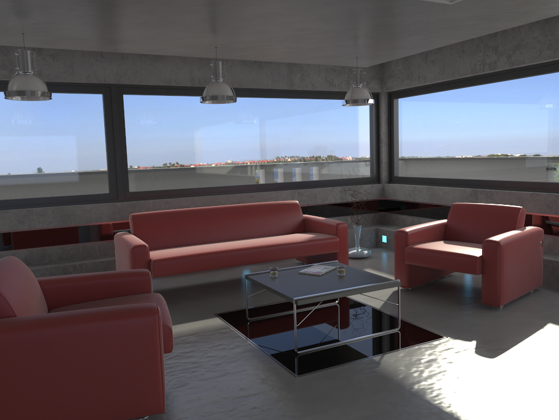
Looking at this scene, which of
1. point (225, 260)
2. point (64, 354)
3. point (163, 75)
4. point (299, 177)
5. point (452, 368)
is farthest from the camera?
point (299, 177)

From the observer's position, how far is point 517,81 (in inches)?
245

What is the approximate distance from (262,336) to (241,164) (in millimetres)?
3586

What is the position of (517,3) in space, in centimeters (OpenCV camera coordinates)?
(189, -164, 401)

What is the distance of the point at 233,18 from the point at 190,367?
2.78 metres

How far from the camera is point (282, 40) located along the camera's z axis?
5.03m

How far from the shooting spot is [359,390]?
10.6 ft

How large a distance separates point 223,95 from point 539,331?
11.8 ft

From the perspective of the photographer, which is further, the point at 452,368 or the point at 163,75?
the point at 163,75

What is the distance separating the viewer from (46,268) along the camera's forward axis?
584 cm

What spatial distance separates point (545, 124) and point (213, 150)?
4241 millimetres

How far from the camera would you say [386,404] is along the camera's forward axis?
10.00 feet

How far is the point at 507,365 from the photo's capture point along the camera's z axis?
3532 mm

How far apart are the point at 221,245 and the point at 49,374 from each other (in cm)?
307

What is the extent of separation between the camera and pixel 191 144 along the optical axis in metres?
6.98

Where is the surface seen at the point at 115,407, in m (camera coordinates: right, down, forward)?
(-0.92, 1.11, 2.84)

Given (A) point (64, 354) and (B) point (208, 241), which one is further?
(B) point (208, 241)

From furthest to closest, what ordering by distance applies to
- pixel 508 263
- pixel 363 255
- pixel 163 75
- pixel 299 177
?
1. pixel 299 177
2. pixel 363 255
3. pixel 163 75
4. pixel 508 263

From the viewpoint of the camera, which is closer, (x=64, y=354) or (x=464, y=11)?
(x=64, y=354)

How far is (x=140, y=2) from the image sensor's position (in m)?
3.66

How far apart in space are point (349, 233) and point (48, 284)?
4.98 m

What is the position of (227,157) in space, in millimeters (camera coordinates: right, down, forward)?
(-744, -748, 7248)

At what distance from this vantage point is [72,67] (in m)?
6.08
